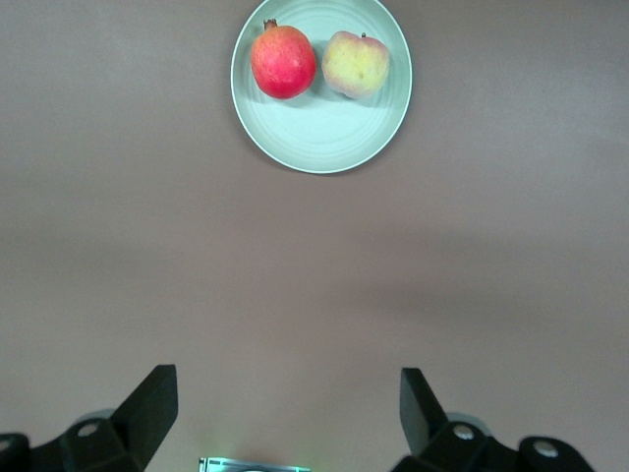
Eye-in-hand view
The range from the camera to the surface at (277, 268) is 56.0 centimetres.
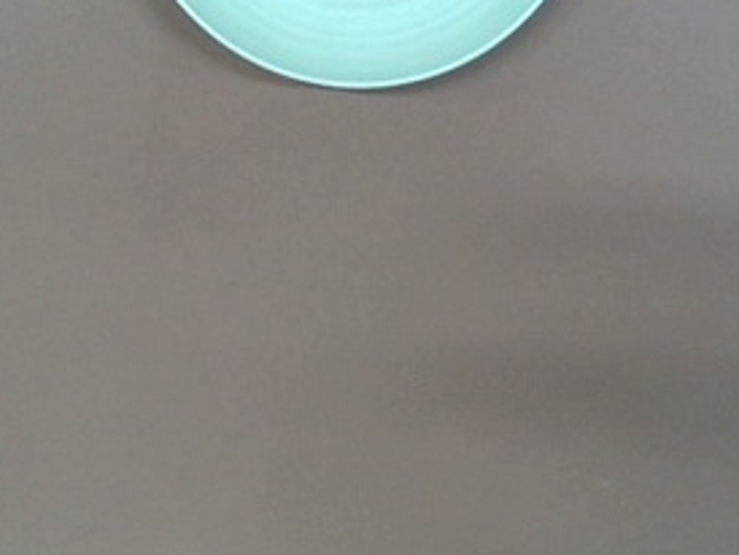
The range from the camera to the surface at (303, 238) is 55.2 centimetres.
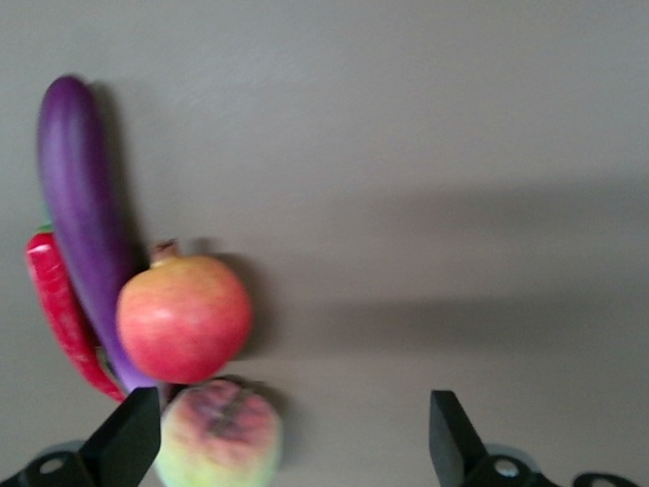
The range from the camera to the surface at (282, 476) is 35.0 centimetres.
